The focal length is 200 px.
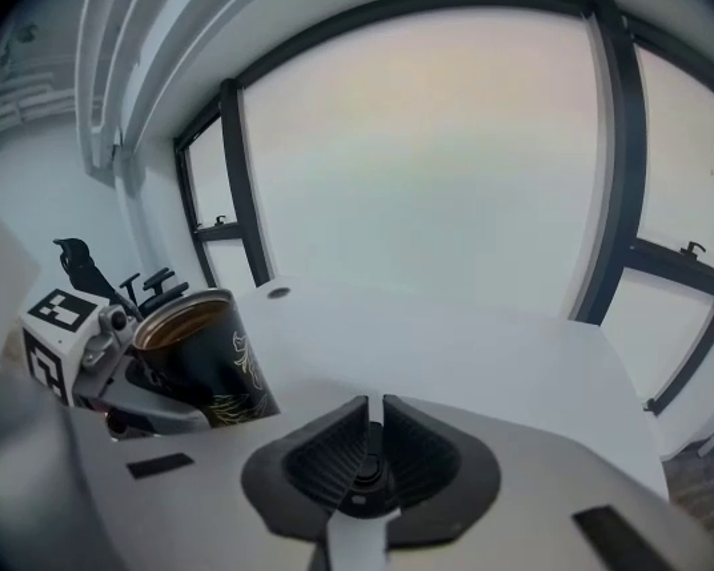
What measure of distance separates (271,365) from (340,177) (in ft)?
2.52

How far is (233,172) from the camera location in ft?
3.22

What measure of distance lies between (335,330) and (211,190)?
5.199ft

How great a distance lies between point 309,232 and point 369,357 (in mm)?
831

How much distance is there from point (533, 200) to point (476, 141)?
26.8 cm

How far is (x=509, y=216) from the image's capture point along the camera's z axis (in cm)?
55.7

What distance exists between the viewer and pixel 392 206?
0.75 meters

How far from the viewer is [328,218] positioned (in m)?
0.91

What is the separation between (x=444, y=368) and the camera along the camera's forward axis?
0.27 m

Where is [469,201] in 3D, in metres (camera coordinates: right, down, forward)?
(0.380, -0.295, 0.608)

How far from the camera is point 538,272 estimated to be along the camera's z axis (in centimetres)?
56.3

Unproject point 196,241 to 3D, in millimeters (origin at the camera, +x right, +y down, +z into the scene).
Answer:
(-1457, -416, 1570)

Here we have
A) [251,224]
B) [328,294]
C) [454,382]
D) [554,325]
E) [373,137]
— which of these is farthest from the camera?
[251,224]

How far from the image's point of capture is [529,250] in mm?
559

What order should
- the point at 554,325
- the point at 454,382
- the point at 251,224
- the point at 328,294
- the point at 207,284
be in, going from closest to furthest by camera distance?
the point at 454,382 → the point at 554,325 → the point at 328,294 → the point at 251,224 → the point at 207,284

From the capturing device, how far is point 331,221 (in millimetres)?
913

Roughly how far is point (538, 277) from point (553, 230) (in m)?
0.17

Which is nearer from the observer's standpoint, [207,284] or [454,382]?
[454,382]

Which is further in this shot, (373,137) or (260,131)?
(260,131)

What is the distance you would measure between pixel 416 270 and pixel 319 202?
1.766 ft

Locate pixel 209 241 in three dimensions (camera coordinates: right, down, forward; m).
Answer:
(-1.256, -0.388, 1.518)

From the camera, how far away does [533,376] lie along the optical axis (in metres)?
0.22

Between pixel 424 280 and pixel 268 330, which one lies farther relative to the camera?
pixel 424 280
